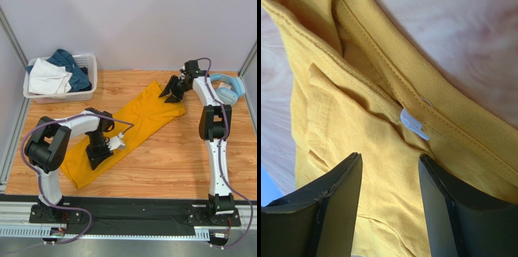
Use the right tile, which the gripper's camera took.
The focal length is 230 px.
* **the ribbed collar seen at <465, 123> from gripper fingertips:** 5.7 centimeters
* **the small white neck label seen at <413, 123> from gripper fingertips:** 3.5 centimeters
